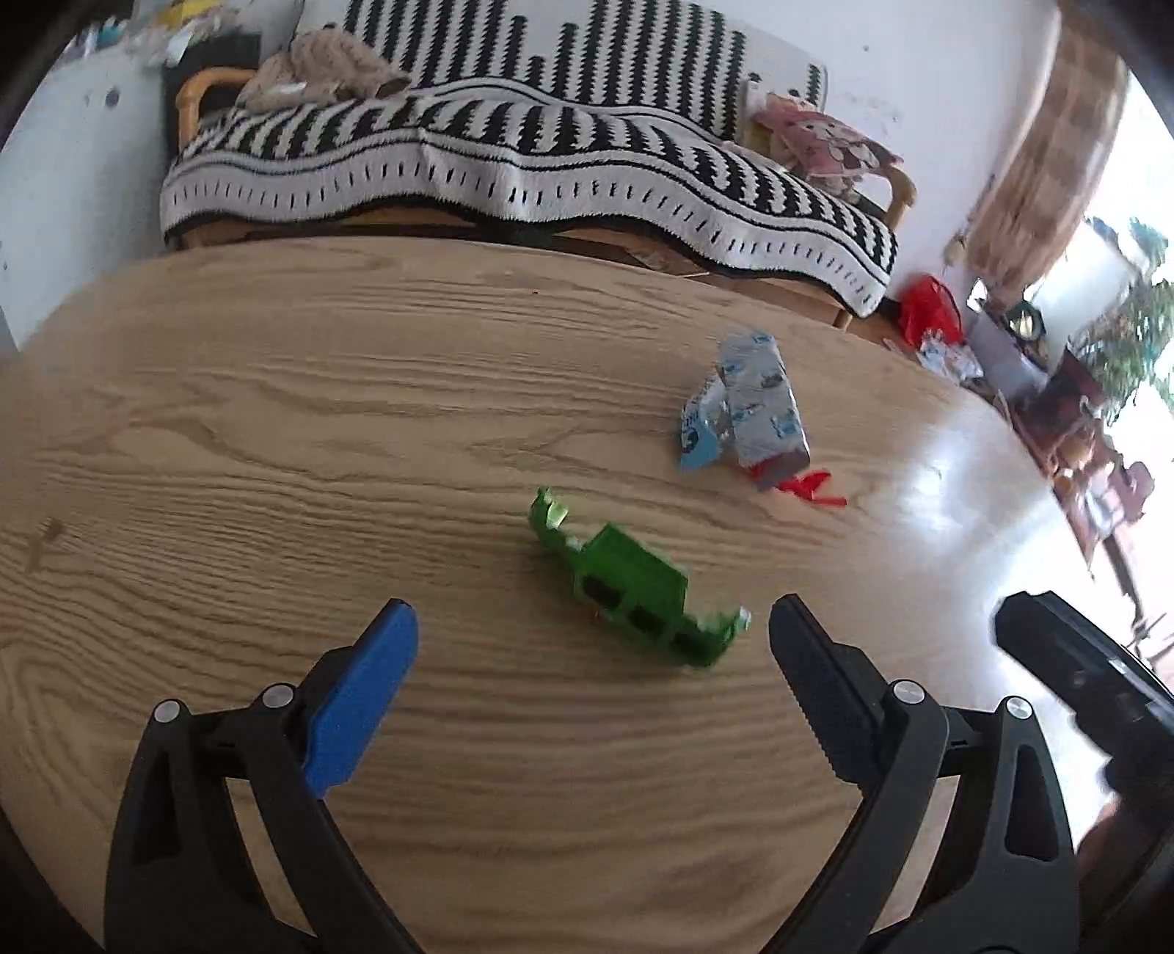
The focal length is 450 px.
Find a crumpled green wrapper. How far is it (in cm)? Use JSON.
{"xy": [635, 588], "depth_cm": 12.8}
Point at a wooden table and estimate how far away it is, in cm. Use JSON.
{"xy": [294, 441], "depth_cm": 16.8}
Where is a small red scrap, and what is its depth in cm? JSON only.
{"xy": [803, 487], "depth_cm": 21.5}
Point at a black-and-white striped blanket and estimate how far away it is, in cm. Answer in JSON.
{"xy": [514, 161], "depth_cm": 61.6}
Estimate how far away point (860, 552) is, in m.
0.20
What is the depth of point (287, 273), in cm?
24.3
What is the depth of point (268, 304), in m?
0.22
